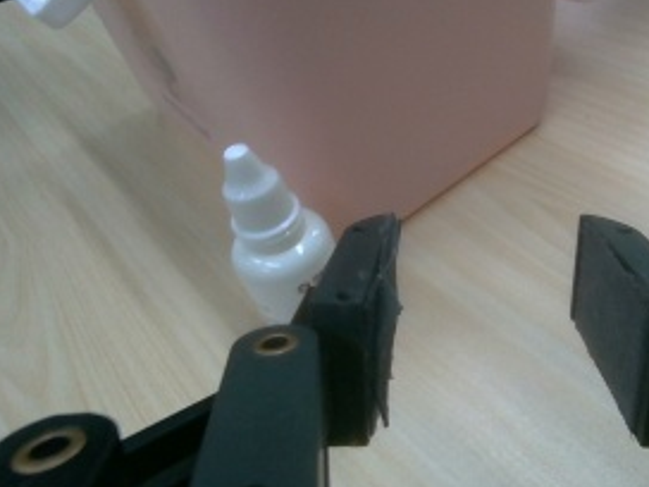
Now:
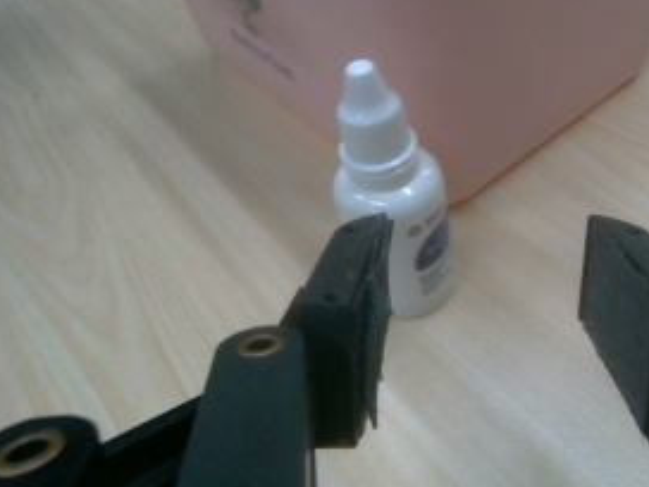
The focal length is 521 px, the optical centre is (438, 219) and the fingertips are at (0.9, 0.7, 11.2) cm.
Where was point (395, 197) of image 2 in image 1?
[286, 258]
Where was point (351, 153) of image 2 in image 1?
[240, 225]
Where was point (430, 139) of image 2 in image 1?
[321, 197]
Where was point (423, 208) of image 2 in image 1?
[311, 267]
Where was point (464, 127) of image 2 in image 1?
[361, 185]
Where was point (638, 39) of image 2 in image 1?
[532, 93]
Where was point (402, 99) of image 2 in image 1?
[280, 172]
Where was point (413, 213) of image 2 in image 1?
[302, 271]
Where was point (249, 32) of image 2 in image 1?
[174, 97]
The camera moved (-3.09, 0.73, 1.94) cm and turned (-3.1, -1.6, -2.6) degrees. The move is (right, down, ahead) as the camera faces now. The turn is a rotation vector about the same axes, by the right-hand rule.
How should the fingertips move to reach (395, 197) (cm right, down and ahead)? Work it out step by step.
In image 1: (286, 258)
Lens distortion: small
Corrected for the turn = (286, 258) rotated by (3.1, 1.6, 2.6) degrees = (301, 223)
Disparity in x = 301 − 395 = -94 px
Pixels from centre = 301 − 438 = -137 px
Depth = (focal length × move right − pixels from centre × move ahead) ÷ disparity = (521 × (-3.09) − (-137) × 1.94) ÷ (-94) = (-1609.89 − (-265.78)) ÷ (-94) = -1344.11 ÷ (-94) = 14.3 cm
Right of the camera = (x − centre x) × depth ÷ focal length = (395 − 438) × 14.3 ÷ 521 = -1.2 cm
Down from the camera = (y − centre y) × depth ÷ focal length = (197 − 219) × 14.3 ÷ 521 = -0.6 cm
Offset = (right, down, depth) − fingertips = (-1.2, -0.6, 14.3) − (0.9, 0.7, 11.2) = (-2.1, -1.3, 3.1) cm
Between the fingers? no
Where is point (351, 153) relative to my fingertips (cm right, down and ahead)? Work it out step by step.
In image 1: (240, 225)
Lens distortion: small
Corrected for the turn = (240, 225) rotated by (3.1, 1.6, 2.6) degrees = (257, 188)
Disparity in x = 257 − 351 = -94 px
Pixels from centre = 257 − 438 = -181 px
Depth = (focal length × move right − pixels from centre × move ahead) ÷ disparity = (521 × (-3.09) − (-181) × 1.94) ÷ (-94) = (-1609.89 − (-351.14)) ÷ (-94) = -1258.75 ÷ (-94) = 13.4 cm
Right of the camera = (x − centre x) × depth ÷ focal length = (351 − 438) × 13.4 ÷ 521 = -2.2 cm
Down from the camera = (y − centre y) × depth ÷ focal length = (153 − 219) × 13.4 ÷ 521 = -1.7 cm
Offset = (right, down, depth) − fingertips = (-2.2, -1.7, 13.4) − (0.9, 0.7, 11.2) = (-3.1, -2.4, 2.2) cm
Between the fingers? no
